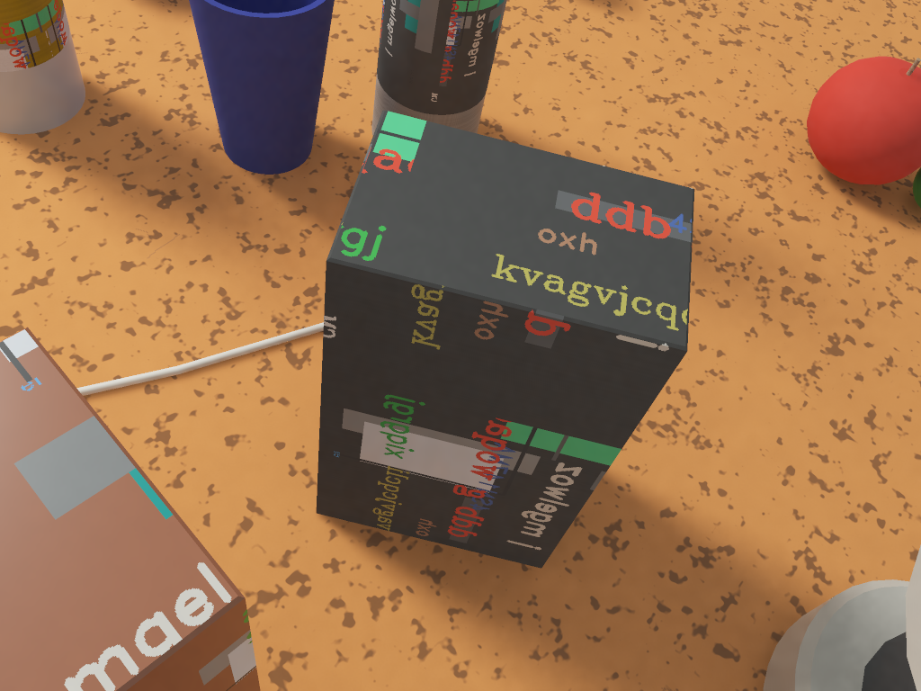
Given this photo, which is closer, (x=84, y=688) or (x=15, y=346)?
(x=84, y=688)

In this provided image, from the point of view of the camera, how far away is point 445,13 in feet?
1.304

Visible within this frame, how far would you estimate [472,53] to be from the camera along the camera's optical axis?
1.380ft

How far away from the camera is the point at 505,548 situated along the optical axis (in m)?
0.350

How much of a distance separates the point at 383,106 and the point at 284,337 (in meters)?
0.144

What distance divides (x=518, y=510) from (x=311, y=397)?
0.390 feet

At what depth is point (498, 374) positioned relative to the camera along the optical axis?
249mm

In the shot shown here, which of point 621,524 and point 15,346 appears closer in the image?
point 15,346

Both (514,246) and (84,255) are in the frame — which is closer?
(514,246)

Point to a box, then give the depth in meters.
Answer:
(492, 335), 0.235 meters

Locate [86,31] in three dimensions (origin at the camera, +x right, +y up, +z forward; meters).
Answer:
(-0.218, 0.183, 0.501)

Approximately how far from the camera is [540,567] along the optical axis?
35.9 centimetres

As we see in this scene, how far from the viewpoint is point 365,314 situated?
238mm

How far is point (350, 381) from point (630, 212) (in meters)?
0.099

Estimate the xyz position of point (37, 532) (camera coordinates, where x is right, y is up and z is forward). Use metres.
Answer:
(-0.072, -0.032, 0.146)

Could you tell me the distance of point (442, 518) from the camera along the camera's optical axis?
33.8 centimetres

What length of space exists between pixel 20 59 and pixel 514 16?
12.00 inches

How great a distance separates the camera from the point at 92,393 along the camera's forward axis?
0.371 meters
